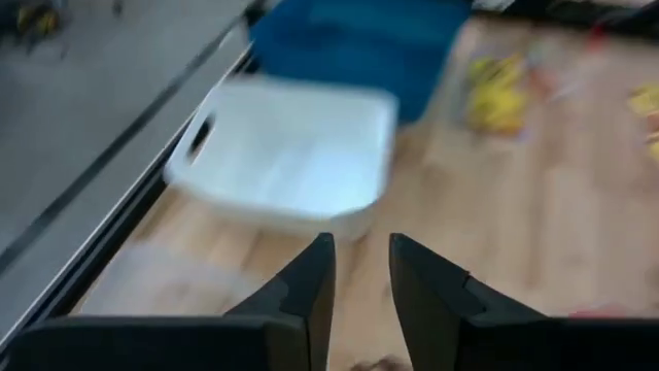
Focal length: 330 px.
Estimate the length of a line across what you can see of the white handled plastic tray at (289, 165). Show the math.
Real size ≈ 19.9 cm
Edges: (181, 139), (386, 168)
Size in pixels = √((386 − 181)² + (168 − 139)²) = 207 px
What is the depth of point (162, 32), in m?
2.136
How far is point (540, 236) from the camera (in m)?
0.333
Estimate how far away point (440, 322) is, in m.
0.067
